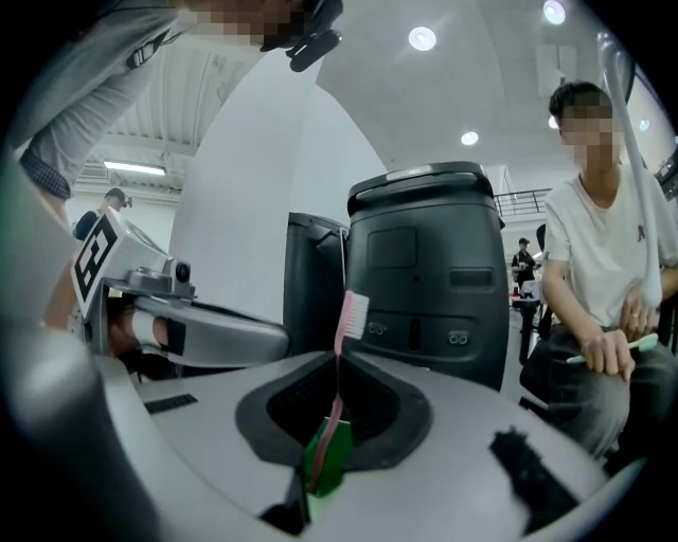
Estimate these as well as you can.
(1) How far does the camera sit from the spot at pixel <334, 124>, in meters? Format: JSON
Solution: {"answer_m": 1.702}
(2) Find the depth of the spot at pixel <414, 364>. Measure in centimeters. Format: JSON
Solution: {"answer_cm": 39.4}
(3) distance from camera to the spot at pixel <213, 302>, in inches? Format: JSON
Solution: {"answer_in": 10.0}
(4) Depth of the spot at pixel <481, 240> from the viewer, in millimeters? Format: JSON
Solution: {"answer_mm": 339}
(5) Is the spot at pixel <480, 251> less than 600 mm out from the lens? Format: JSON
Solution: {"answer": true}
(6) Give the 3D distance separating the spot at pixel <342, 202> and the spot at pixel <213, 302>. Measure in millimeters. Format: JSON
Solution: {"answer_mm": 1771}
